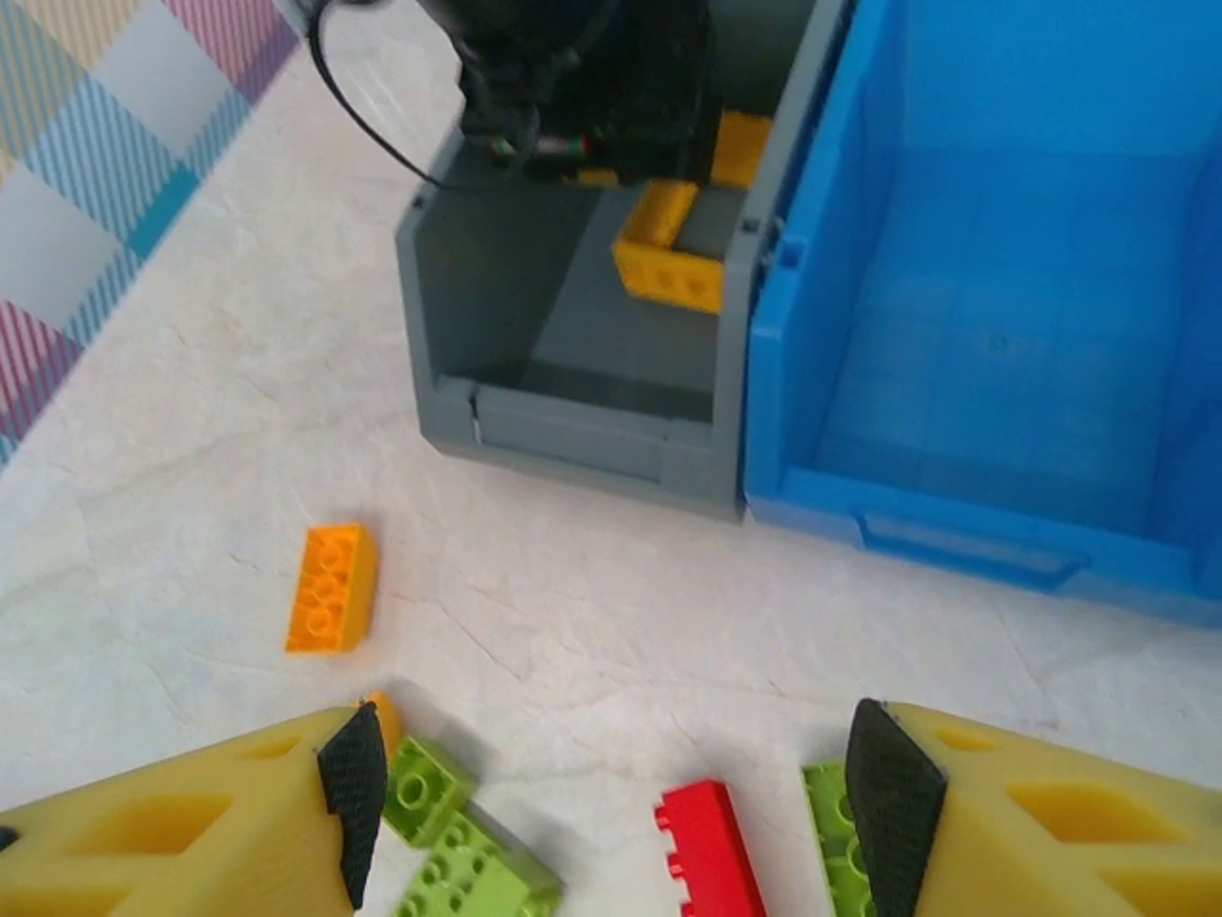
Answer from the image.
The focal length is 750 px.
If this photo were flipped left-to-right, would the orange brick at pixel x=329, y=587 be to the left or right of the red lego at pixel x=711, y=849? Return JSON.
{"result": "right"}

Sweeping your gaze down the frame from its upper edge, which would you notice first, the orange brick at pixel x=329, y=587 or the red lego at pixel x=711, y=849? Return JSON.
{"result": "the orange brick"}

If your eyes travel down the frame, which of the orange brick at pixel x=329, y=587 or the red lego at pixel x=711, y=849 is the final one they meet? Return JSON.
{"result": "the red lego"}

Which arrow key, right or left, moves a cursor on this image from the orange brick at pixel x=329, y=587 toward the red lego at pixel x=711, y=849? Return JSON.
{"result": "right"}

